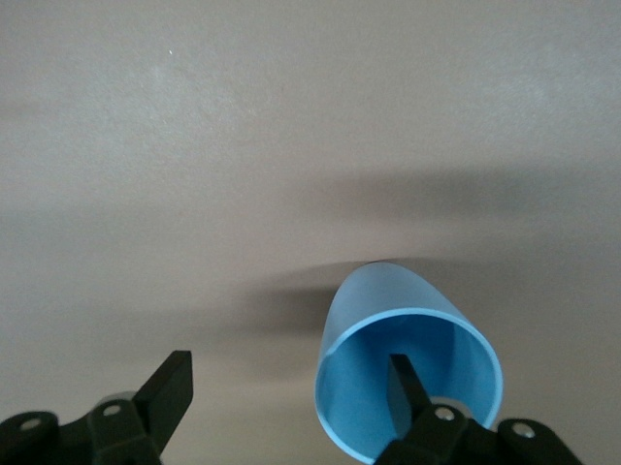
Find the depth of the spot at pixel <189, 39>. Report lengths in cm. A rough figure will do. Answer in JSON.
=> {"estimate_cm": 23}
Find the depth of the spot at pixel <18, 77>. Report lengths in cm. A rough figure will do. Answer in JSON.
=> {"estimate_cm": 23}
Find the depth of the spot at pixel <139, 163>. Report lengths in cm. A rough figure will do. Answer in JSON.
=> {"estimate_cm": 24}
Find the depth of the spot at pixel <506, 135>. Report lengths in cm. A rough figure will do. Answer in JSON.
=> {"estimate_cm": 24}
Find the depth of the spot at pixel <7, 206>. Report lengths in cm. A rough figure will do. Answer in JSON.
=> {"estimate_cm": 25}
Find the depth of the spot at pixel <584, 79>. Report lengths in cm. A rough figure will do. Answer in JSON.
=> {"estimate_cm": 23}
